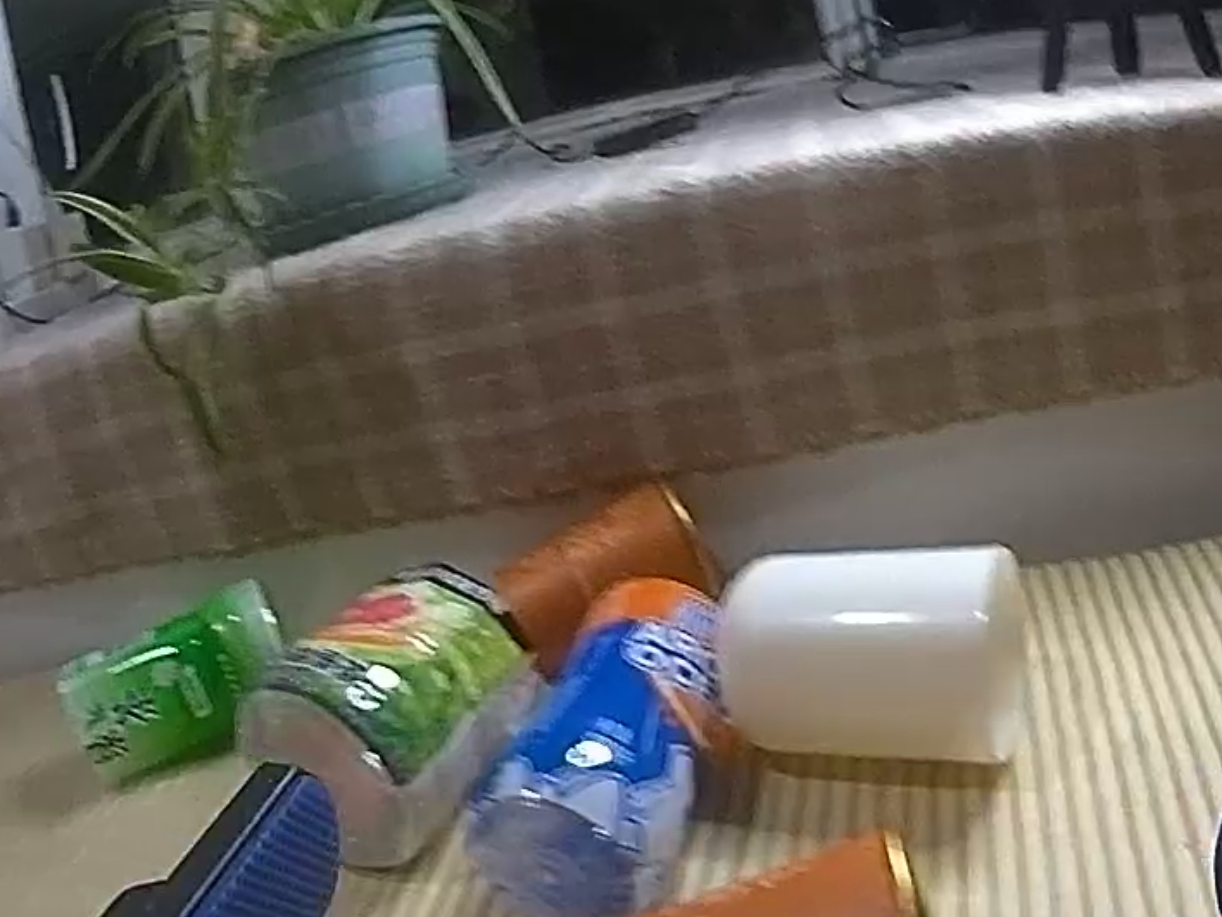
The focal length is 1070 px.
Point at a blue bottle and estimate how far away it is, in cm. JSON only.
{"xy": [594, 772], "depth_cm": 30.6}
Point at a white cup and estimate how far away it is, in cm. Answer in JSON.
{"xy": [875, 646], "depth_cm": 34.5}
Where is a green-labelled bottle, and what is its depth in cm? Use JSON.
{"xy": [397, 703], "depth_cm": 34.6}
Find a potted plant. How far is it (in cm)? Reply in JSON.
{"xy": [333, 126], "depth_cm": 56.1}
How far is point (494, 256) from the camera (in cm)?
46.0
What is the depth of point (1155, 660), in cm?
39.7
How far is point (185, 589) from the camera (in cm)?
53.7
